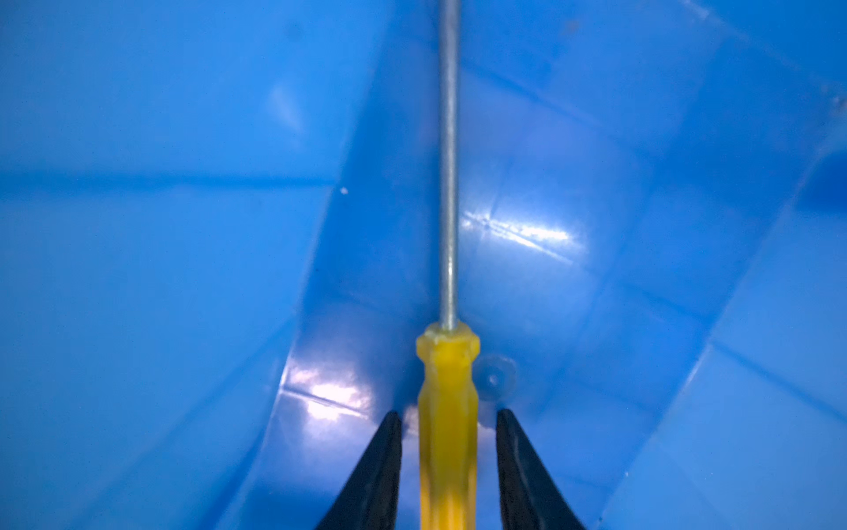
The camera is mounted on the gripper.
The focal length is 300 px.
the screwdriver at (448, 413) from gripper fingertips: 0.02m
